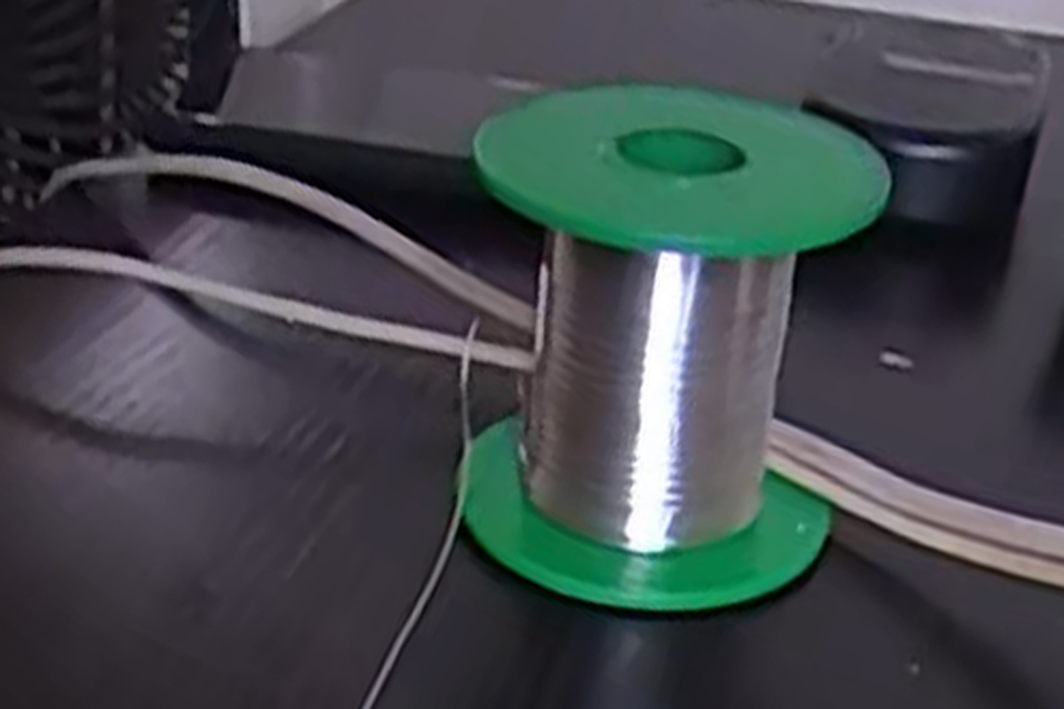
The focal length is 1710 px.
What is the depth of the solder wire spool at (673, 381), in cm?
29.8
